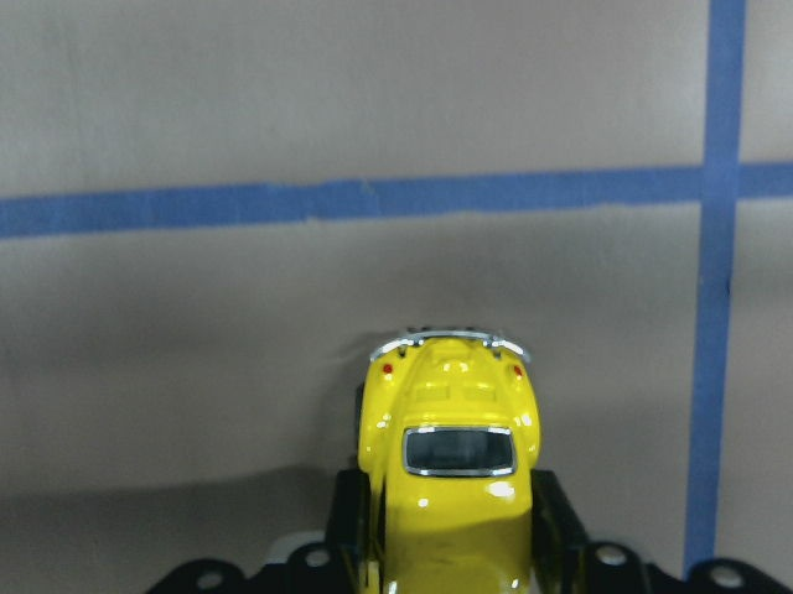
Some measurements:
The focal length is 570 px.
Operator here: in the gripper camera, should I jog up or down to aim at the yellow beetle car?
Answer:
up
